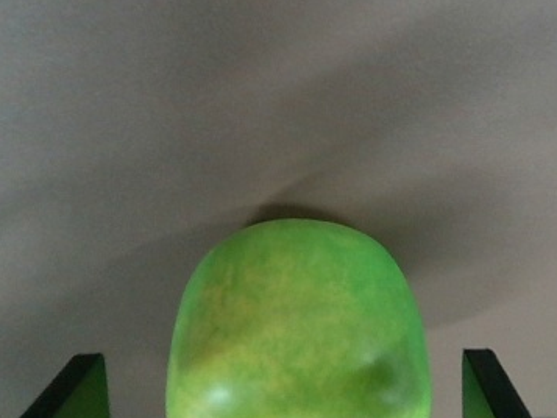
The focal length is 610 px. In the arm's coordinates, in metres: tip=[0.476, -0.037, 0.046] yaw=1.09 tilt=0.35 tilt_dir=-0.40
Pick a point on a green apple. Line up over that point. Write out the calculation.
Green apple: at (298, 386)
Spot straight below the gripper: (285, 362)
Offset right in the picture ≈ 0.004 m
Offset up in the picture ≈ 0.004 m
Picture right, in the arm's axes = (cos(yaw), sin(yaw)) = (cos(1.09), sin(1.09)) = (0.462, 0.887)
Picture up, in the arm's axes = (-sin(yaw), cos(yaw)) = (-0.887, 0.462)
Move = offset right · picture right + offset up · picture up = 0.004 · (0.462, 0.887) + 0.004 · (-0.887, 0.462) = (-0.002, 0.005) m
Goal = tip + move = (0.476, -0.037) + (-0.002, 0.005) = (0.474, -0.032) m
Distance to move = √((-0.002)² + 0.005²) = 0.005 m
Lined up before moving (within 0.02 m)? 0.005 < 0.02, so yes
